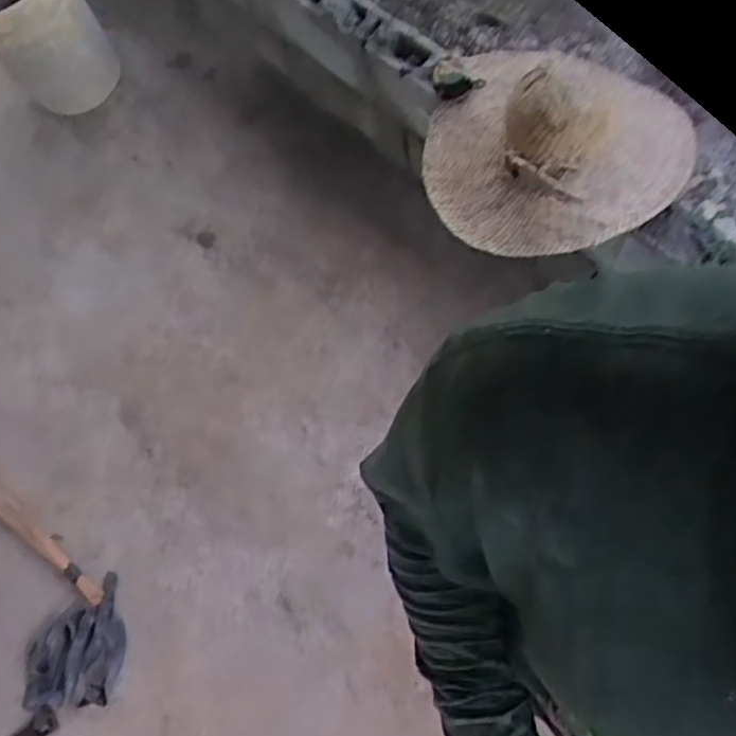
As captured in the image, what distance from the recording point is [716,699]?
253 mm

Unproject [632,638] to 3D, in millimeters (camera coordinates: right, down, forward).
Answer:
(93, 95, 261)

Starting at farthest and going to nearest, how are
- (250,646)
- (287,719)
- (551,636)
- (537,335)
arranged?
1. (250,646)
2. (287,719)
3. (551,636)
4. (537,335)

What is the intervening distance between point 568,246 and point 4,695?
1573 millimetres

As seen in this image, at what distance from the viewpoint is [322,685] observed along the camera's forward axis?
61.18 inches

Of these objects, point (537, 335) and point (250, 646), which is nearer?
point (537, 335)

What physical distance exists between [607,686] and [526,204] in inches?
45.68

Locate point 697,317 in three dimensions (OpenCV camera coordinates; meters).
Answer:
(0.105, -0.016, 0.235)

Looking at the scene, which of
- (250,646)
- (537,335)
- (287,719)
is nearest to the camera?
(537,335)

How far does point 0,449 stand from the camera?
1921 millimetres

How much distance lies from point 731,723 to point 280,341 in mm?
1621

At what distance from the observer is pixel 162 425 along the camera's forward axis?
5.838ft

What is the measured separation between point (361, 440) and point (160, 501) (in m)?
0.475

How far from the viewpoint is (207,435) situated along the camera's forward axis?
1.742 metres

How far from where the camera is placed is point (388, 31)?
1.642 metres

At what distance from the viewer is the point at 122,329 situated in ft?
6.227

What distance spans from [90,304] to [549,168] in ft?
3.946

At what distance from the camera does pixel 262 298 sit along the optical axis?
1.824 m

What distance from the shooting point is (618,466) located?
229mm

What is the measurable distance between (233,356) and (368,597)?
2.148ft

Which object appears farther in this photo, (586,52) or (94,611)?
(586,52)

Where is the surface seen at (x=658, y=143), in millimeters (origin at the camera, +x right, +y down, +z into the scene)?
(524, -406, 1328)

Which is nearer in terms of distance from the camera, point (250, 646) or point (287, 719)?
point (287, 719)
